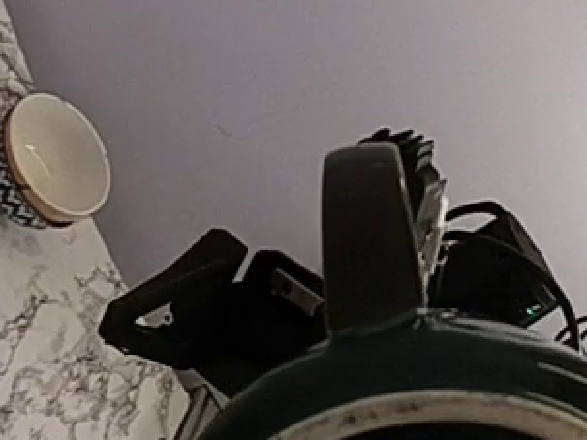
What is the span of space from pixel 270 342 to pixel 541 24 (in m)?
0.535

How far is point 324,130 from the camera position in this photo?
0.720 metres

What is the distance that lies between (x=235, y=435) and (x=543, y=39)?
0.690 metres

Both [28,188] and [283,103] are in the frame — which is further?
[283,103]

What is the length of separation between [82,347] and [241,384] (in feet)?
1.232

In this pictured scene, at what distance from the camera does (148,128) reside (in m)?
0.742

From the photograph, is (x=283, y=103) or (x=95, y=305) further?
(x=283, y=103)

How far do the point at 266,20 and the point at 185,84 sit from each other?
117 mm

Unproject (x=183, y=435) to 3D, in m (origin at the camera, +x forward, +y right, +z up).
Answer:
(0.717, -0.131, -0.243)

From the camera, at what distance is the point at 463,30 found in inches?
26.57

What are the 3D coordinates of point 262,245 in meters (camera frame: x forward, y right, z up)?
(0.762, -0.036, -0.029)

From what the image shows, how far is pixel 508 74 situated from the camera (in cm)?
68.1

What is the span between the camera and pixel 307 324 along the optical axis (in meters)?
0.293

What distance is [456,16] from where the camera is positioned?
26.46 inches

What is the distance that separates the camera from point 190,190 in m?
0.755

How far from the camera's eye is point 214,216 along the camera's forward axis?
0.759 meters

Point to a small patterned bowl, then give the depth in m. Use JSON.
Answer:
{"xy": [53, 159], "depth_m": 0.602}

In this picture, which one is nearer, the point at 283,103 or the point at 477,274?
the point at 477,274
